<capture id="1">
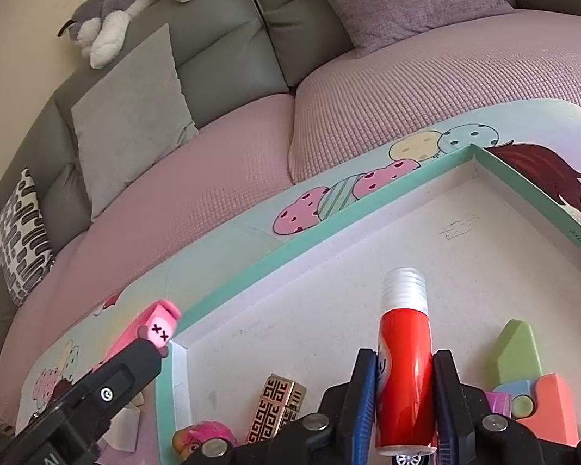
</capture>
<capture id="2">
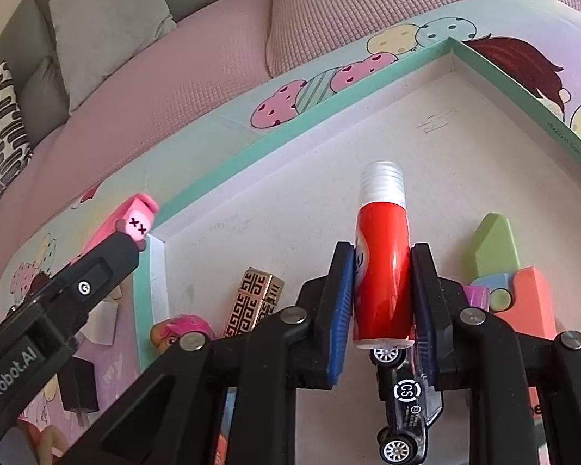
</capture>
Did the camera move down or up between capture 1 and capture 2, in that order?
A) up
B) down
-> B
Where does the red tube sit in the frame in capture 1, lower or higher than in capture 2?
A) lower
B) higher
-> A
